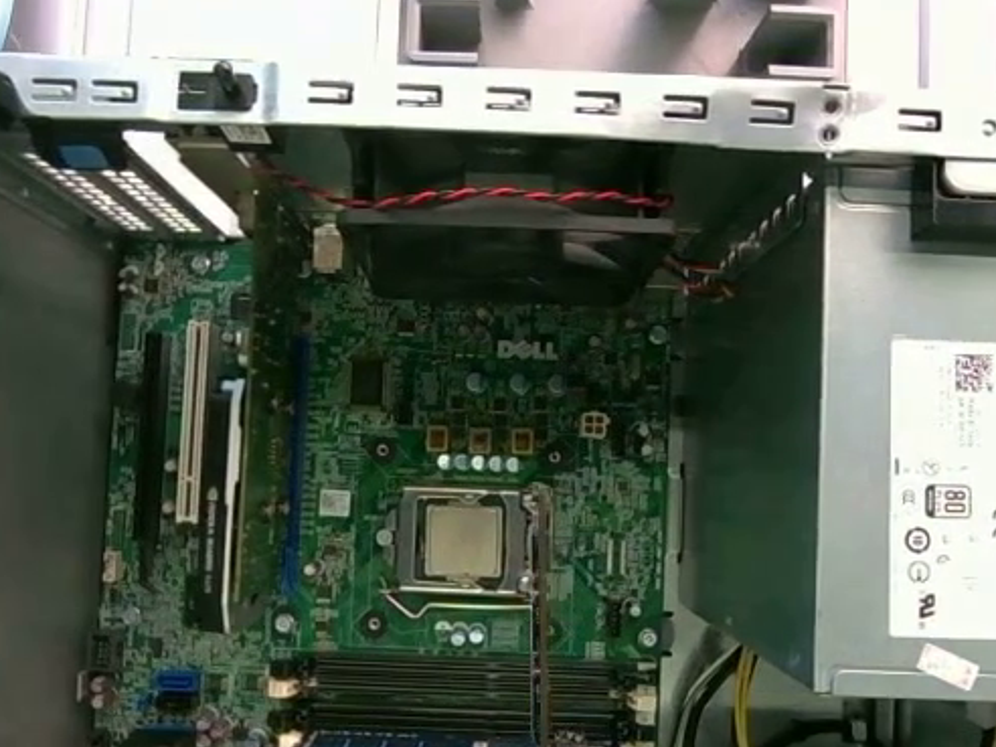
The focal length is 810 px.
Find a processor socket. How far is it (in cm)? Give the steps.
Location: (462, 537)
Endpoints: (464, 488), (464, 594)
Span in the image = 594 − 488 = 106 px
Real span ≈ 4.5 cm
Distance from the camera = focal length × real span ÷ span in the image = 810 × 4.5 ÷ 106 = 34.4 cm
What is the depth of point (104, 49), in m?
0.378
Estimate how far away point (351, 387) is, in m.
0.351
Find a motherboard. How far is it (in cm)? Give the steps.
Location: (351, 470)
Endpoints: (109, 490), (666, 538)
Span in the image = √((666 − 109)² + (538 − 490)²) = 559 px
Real span ≈ 24.3 cm
Distance from the camera = focal length × real span ÷ span in the image = 810 × 24.3 ÷ 559 = 35.2 cm
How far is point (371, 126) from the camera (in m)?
0.198
